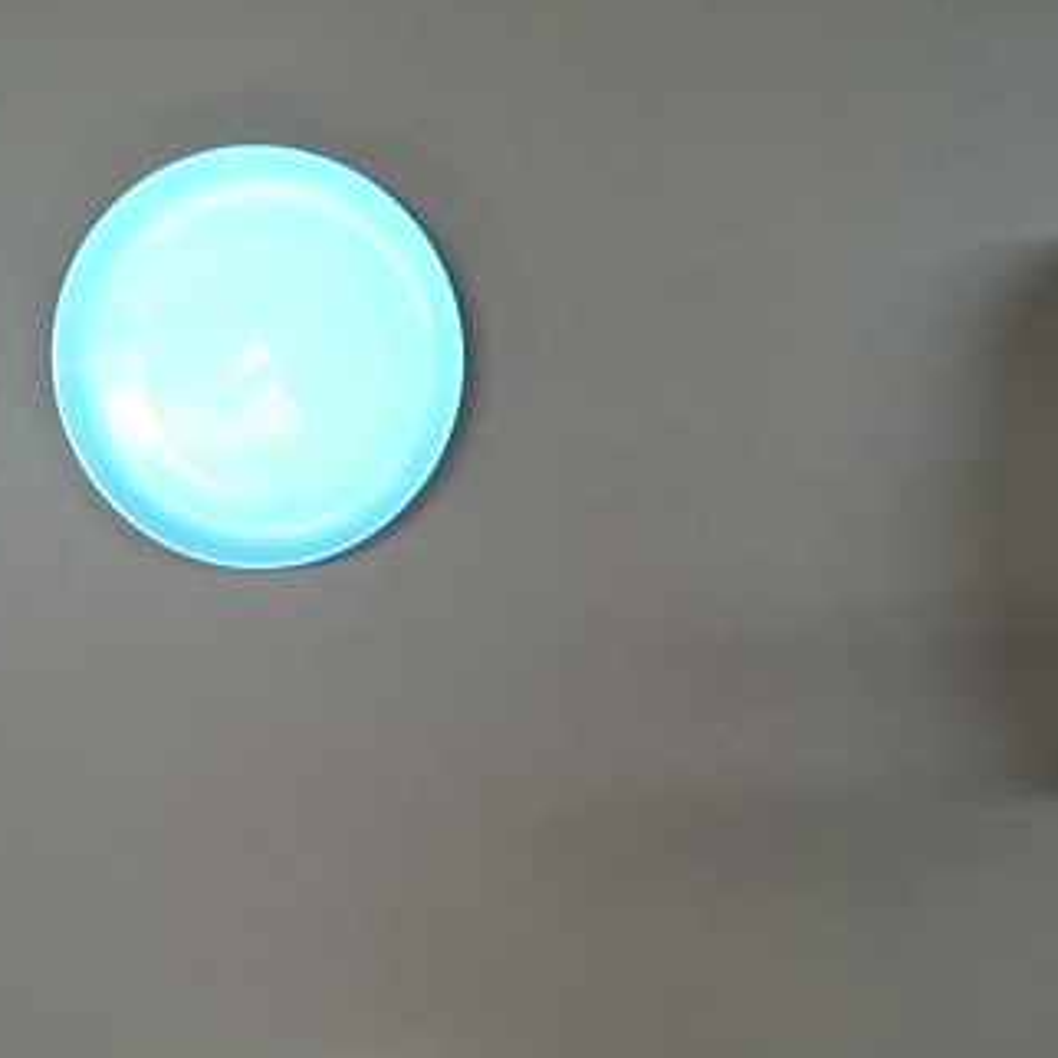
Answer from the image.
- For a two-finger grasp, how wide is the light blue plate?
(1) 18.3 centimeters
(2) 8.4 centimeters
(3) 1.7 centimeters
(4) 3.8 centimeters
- (1) 18.3 centimeters
